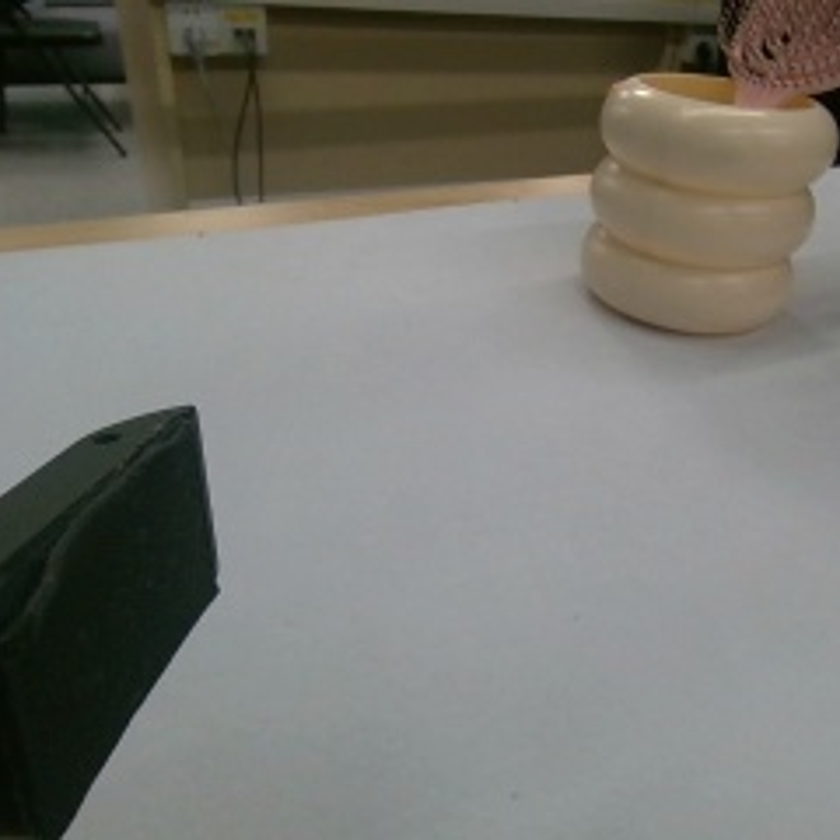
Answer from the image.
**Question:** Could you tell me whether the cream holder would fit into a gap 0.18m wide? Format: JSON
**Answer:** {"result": true}

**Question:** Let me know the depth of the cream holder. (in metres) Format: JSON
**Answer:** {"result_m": 0.316}

